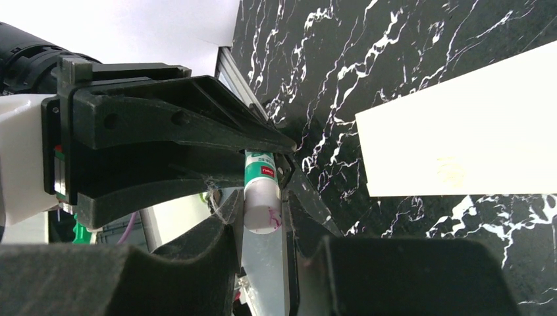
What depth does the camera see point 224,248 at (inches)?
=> about 3.4 in
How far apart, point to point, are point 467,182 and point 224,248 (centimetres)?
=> about 26.7 cm
